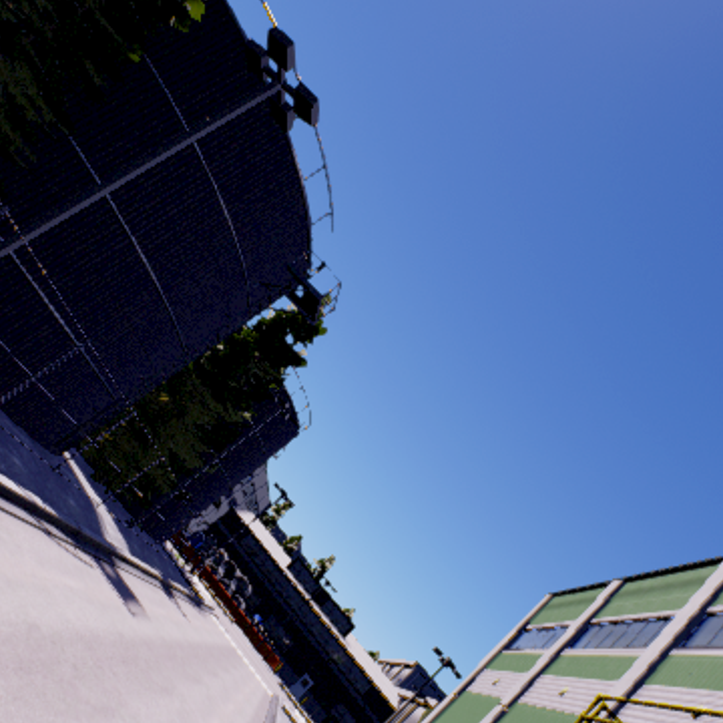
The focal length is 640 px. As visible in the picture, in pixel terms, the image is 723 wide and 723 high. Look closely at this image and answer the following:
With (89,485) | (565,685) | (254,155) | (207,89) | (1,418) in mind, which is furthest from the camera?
(89,485)

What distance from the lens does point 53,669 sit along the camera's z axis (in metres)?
7.66

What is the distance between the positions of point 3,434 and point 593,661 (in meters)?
21.0

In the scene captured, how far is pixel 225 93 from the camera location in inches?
766

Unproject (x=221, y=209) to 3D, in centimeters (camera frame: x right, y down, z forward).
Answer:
(-461, -490, 2063)

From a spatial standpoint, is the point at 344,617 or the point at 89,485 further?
the point at 344,617

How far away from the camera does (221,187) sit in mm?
20278

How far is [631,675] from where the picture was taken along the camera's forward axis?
19.6 metres

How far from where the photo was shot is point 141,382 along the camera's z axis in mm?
22507

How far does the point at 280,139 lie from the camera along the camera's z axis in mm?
20961

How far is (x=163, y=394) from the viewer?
33.2 meters

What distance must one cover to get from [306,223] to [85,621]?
16382mm

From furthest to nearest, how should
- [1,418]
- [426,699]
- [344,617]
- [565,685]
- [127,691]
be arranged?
[344,617], [426,699], [565,685], [1,418], [127,691]

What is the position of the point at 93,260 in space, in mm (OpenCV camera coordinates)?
(-7981, -2998, 18449)

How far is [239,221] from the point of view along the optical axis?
21316 millimetres

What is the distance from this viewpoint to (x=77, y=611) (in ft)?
35.2

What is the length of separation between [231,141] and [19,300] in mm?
7979

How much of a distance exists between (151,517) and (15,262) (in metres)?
24.6

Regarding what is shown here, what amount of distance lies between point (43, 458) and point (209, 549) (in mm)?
54491

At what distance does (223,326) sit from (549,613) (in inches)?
891

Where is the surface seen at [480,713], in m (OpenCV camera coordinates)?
(5.02, 15.23, 27.79)

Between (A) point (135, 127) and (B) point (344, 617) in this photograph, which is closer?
(A) point (135, 127)
